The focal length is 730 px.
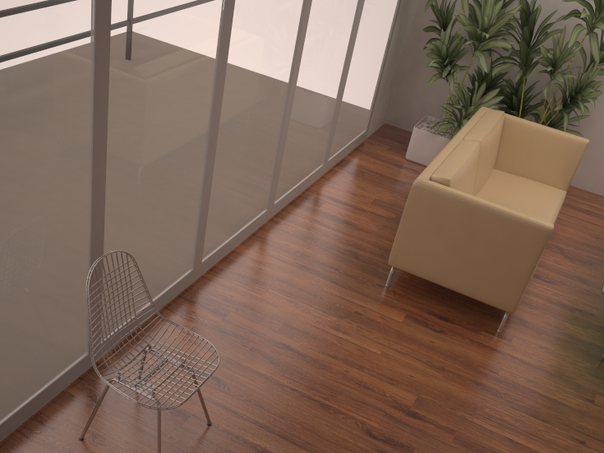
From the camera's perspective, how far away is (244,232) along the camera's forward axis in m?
5.06

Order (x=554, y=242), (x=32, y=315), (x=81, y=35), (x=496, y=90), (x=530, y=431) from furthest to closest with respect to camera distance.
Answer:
(x=496, y=90) → (x=554, y=242) → (x=530, y=431) → (x=32, y=315) → (x=81, y=35)

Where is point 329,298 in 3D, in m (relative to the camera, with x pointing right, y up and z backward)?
(0.18, -0.47, -4.71)

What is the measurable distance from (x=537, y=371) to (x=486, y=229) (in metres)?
0.92

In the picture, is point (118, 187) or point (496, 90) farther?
point (496, 90)

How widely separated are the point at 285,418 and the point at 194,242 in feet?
4.16

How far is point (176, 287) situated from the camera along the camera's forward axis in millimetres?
4345

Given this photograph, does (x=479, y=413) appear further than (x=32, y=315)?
Yes

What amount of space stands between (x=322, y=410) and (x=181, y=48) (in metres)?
1.96

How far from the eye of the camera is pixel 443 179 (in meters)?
4.61

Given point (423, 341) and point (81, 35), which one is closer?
point (81, 35)

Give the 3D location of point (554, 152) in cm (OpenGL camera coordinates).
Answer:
(195, 56, -586)

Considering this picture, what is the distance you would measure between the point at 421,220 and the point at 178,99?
5.96 feet

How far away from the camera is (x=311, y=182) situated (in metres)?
6.05

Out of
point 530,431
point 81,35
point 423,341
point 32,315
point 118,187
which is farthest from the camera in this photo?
point 423,341

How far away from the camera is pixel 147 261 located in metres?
3.90

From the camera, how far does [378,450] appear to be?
361 cm

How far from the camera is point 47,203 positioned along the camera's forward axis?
2930 mm

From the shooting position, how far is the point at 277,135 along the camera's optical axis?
4.99m

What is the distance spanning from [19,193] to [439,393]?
2538mm

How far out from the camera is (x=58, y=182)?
295 cm

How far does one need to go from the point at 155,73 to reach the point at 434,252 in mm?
2207

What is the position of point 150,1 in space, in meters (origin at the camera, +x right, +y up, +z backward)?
(-0.64, 0.94, -3.13)
